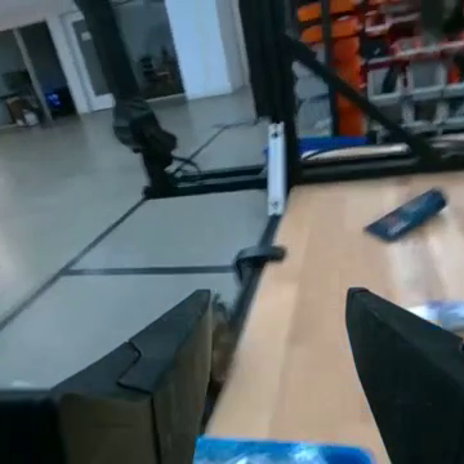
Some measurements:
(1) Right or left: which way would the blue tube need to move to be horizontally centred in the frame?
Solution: Left
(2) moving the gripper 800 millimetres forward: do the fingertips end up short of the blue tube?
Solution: Nope
